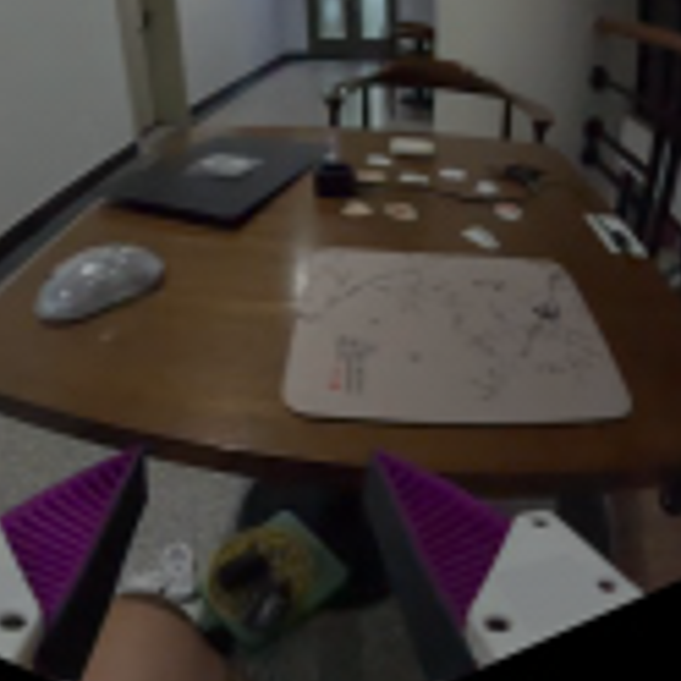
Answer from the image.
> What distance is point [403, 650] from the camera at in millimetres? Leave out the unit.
816
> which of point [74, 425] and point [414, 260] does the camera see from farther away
point [414, 260]
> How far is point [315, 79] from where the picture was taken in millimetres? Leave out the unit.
5098
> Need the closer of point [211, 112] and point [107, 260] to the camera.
point [107, 260]
